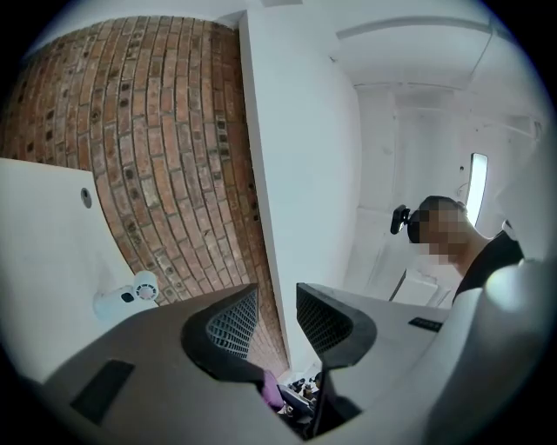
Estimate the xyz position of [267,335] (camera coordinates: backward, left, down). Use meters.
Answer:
(-1.202, 0.096, 1.273)

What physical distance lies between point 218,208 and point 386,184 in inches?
77.66

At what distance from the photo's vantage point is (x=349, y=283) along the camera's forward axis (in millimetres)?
2398

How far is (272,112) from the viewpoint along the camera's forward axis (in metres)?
0.512

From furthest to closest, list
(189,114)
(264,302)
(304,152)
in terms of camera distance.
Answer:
(264,302) > (304,152) > (189,114)

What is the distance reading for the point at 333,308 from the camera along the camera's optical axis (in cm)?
6.8

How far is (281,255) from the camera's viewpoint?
0.786 meters

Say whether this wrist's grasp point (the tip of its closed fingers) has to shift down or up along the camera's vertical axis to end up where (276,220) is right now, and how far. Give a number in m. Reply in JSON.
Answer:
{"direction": "up", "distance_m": 0.059}

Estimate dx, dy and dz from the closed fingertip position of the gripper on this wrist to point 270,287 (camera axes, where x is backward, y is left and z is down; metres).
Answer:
(-0.911, 0.058, 0.492)

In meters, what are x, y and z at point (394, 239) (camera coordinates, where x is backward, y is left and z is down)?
(-1.569, -1.761, 0.271)

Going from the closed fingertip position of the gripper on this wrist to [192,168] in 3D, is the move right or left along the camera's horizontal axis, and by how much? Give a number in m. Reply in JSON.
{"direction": "left", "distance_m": 0.363}

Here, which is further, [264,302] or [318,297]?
[264,302]

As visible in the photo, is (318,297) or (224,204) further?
(224,204)

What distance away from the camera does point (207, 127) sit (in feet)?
1.558

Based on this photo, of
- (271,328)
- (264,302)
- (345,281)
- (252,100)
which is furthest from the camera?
(345,281)

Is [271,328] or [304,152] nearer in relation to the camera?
[304,152]

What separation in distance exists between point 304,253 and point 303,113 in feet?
3.091

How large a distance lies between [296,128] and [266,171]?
1.084 feet

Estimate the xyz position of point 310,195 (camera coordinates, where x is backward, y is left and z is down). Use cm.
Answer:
(-85.7, -22.7, -17.0)

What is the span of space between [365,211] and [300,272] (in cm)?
149.0

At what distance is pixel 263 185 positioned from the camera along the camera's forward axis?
615 mm

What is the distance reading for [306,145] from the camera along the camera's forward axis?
0.722 m

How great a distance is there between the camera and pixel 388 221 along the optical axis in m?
1.554

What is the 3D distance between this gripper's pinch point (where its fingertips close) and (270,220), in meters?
0.564

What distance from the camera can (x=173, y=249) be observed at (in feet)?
1.618

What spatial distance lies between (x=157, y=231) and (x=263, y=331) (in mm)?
1346

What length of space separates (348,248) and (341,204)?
3.377 feet
